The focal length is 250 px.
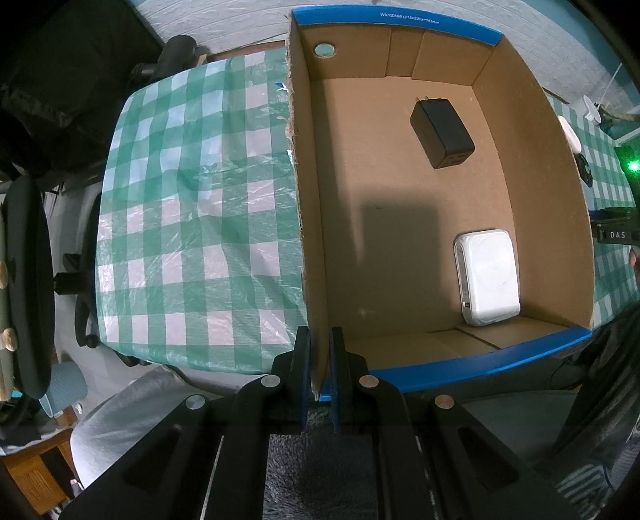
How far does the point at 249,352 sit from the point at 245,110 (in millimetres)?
271

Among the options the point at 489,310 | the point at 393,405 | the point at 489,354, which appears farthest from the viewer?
the point at 489,310

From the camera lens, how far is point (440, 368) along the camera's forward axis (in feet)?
0.39

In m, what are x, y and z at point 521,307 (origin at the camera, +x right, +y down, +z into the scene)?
(0.226, 0.042, 0.200)

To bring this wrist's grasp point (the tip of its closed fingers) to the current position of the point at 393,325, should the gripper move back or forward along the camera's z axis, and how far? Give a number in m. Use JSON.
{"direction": "forward", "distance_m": 0.088}

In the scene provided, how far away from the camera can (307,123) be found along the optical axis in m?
0.17

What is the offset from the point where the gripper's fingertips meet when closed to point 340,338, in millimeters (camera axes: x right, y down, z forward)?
(10, -4, -22)

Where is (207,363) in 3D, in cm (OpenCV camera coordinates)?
(-11.8, 9.9, 22.7)

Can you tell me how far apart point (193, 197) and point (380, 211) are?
201 millimetres

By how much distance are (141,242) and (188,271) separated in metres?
0.08

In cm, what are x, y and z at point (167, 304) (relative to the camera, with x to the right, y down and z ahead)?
(-17.1, 3.9, 23.9)

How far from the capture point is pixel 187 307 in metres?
0.24

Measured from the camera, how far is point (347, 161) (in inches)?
8.83

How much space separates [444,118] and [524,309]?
21.6 cm

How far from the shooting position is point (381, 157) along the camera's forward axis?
0.729 ft

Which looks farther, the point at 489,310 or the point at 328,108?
the point at 328,108

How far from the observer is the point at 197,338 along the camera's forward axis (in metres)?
0.23

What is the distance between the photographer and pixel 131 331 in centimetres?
23.6

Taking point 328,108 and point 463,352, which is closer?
point 463,352

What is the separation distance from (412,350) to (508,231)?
178 millimetres

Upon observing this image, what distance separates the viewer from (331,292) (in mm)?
222

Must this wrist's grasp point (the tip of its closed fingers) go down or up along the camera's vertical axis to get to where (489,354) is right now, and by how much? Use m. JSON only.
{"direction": "down", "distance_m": 0.019}

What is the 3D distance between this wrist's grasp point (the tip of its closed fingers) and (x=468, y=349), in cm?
10.8

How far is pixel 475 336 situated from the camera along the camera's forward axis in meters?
0.16

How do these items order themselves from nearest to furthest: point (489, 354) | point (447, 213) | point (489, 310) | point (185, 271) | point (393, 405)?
point (393, 405) → point (489, 354) → point (489, 310) → point (447, 213) → point (185, 271)

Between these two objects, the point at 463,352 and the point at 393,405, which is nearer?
the point at 393,405

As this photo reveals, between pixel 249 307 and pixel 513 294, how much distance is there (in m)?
0.26
